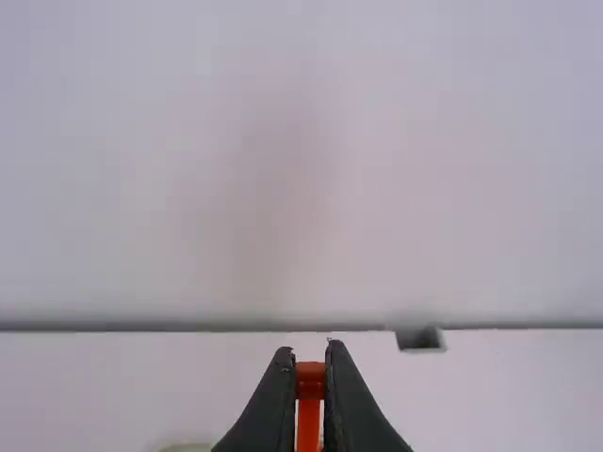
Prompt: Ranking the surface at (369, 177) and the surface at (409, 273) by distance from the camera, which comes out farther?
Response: The surface at (409, 273).

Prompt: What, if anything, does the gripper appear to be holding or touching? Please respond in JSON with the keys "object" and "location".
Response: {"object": "narrow red-orange item, identity unclear", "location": "between the fingers"}

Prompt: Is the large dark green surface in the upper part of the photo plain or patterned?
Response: The large surface in the upper part is plain, but it is pale greyish white rather than dark green.

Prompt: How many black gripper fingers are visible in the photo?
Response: Two fingers.

